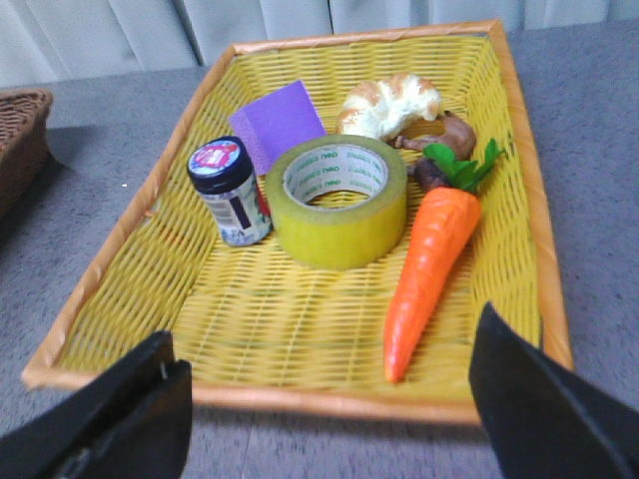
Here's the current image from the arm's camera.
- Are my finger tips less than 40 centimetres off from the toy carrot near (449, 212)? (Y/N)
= Y
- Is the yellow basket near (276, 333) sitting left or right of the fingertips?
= left
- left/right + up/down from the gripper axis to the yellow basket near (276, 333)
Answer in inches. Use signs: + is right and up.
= [-1.3, -4.7]
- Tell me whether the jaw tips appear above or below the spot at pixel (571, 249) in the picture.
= below
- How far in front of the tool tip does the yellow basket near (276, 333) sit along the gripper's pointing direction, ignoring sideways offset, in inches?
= 7.7
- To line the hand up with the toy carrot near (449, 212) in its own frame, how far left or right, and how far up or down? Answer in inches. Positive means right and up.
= [3.4, -1.4]
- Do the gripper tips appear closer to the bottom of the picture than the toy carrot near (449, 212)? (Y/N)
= Y
